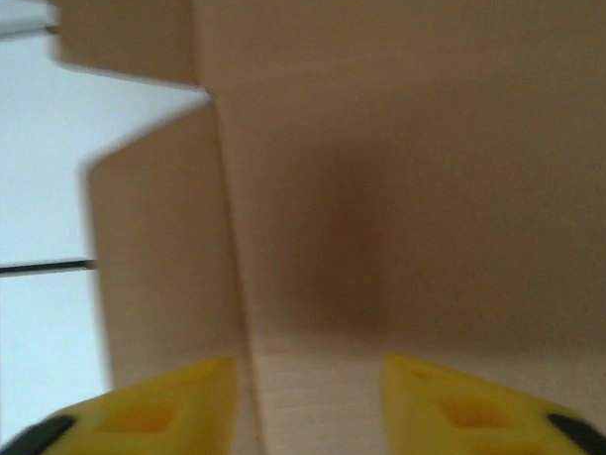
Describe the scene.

A blurry close-up shows brown cardboard with creases and a side flap, filling most of the view. A white surface with a dark line shows at the left. Two yellow gripper fingers with dark parts reach in from the bottom edge.

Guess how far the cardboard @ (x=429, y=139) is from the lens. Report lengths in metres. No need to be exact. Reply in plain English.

The picture puts the cardboard @ (x=429, y=139) at a depth of 0.14 m.

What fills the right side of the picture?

Brown cardboard

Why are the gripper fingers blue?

They aren't blue; they're yellow.

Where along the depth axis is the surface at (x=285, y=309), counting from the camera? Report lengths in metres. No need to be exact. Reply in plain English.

From where the picture was taken, the surface at (x=285, y=309) is about 0.14 m away.

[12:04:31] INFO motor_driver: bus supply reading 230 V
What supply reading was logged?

230 V

